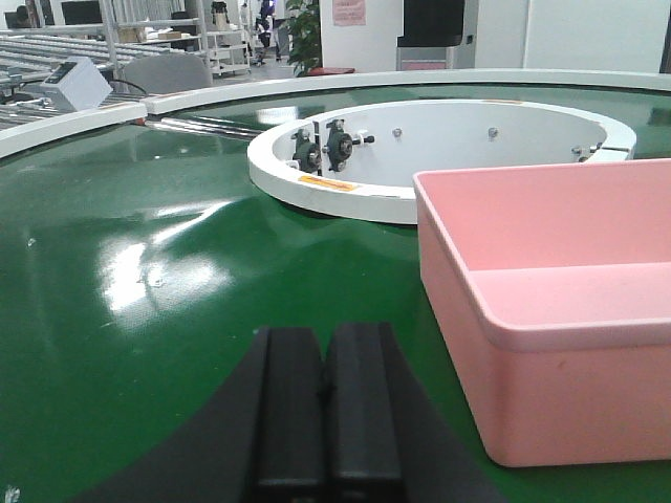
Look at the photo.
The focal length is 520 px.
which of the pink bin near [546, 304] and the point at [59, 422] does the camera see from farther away the pink bin near [546, 304]
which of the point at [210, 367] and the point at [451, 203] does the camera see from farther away the point at [451, 203]
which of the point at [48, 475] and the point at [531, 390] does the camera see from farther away the point at [48, 475]
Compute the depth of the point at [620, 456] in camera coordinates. 10.8 inches
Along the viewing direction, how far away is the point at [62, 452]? 12.3 inches
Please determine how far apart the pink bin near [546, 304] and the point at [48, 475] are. 14.5 inches
